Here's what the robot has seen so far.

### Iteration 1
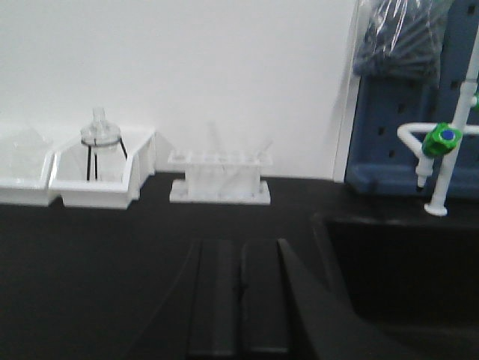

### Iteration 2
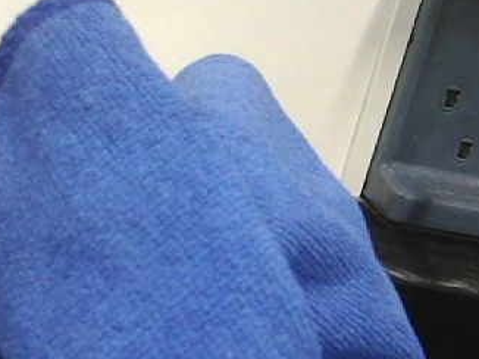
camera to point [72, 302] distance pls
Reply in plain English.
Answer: Approximately 0.09 m.
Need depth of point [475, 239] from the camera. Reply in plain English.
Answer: Approximately 0.83 m.
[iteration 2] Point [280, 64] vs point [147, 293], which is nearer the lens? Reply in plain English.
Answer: Point [147, 293] is in front.
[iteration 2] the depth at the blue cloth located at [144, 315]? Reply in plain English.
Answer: 0.09 m from the camera.
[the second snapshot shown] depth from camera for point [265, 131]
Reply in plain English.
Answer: About 0.13 m.
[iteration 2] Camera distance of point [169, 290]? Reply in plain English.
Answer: Looks like 0.09 m.
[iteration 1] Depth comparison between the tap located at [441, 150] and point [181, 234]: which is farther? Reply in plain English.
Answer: My answer is point [181, 234].
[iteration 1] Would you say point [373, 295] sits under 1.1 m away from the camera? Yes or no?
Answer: yes
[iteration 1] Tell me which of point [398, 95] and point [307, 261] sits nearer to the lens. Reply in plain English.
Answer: Closer: point [307, 261]
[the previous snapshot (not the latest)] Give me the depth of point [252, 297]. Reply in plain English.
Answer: It's 0.09 m away.
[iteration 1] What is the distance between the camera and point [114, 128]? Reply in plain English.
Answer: Around 0.77 m.
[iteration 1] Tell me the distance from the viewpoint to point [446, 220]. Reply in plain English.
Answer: Depth: 0.75 m.
